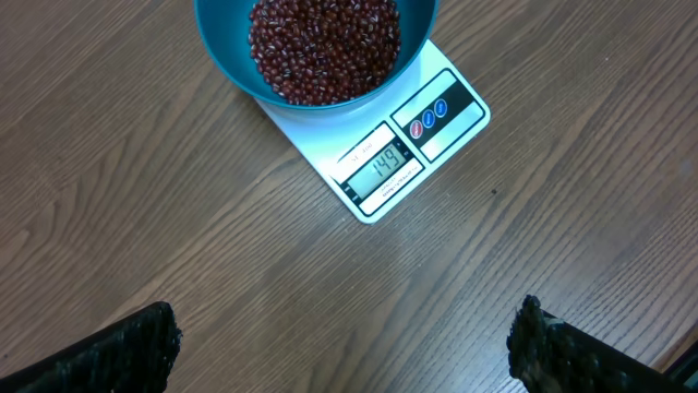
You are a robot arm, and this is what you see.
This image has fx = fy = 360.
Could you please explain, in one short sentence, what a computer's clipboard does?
It temporarily holds copied or cut content so that it can be pasted elsewhere.

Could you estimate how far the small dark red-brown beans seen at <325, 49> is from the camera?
28.6 centimeters

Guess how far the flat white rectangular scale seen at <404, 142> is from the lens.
31.3 centimeters

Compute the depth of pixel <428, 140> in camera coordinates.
31.3 centimeters

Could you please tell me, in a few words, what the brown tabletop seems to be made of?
Wood or wood-look laminate

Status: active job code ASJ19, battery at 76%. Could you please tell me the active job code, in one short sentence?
The active job code is ASJ19.

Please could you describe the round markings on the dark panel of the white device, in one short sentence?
There is a row of three round markings, one red and two blue.

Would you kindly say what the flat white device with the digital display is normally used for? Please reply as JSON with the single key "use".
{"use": "weighing things, such as food ingredients"}

